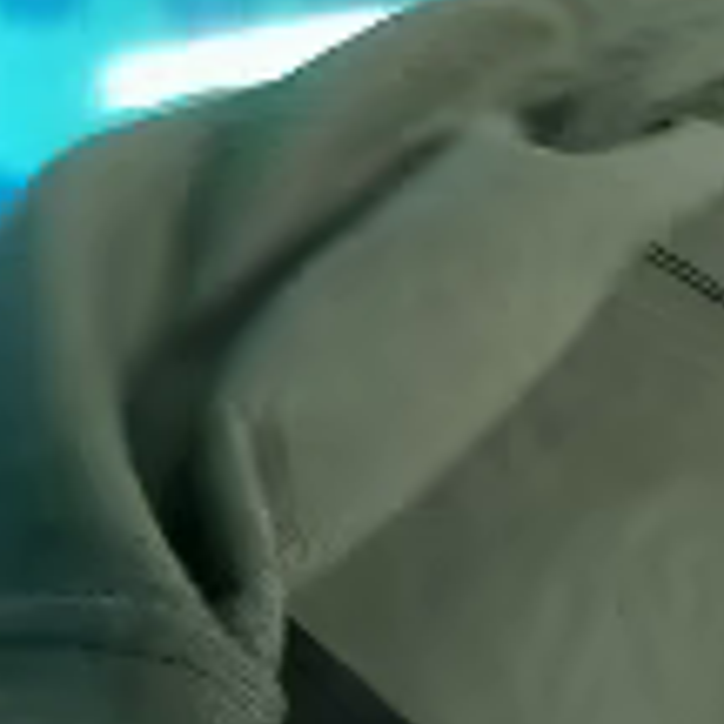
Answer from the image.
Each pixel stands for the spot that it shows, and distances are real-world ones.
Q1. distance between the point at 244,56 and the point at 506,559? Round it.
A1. Roughly 6 inches.

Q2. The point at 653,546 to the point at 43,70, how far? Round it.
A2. Close to 10 inches.

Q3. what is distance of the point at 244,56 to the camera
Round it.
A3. It's 16 inches away.

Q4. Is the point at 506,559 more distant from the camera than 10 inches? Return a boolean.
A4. True

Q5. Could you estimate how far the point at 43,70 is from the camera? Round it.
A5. Approximately 14 inches.

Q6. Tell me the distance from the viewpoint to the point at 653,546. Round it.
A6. Somewhere near 19 inches.

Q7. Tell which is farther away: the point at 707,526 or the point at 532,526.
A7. That would be the point at 707,526.

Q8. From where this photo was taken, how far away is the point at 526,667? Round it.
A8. 17 inches.

